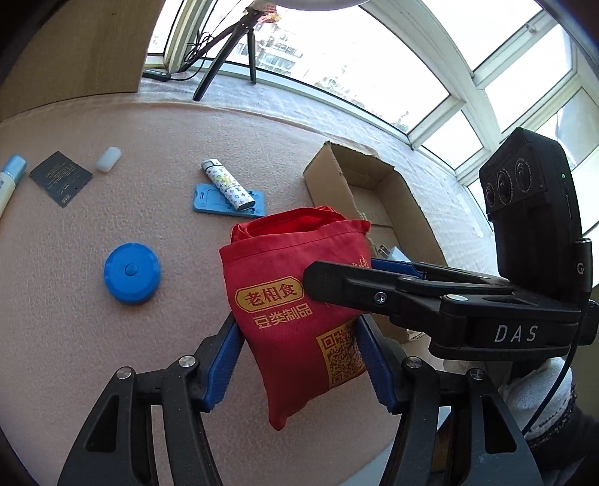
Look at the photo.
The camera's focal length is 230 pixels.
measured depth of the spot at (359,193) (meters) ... 0.37
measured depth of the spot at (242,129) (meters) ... 0.31
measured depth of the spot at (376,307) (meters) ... 0.09
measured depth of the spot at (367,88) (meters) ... 0.56
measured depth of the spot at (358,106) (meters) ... 0.63
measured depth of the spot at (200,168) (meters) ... 0.24
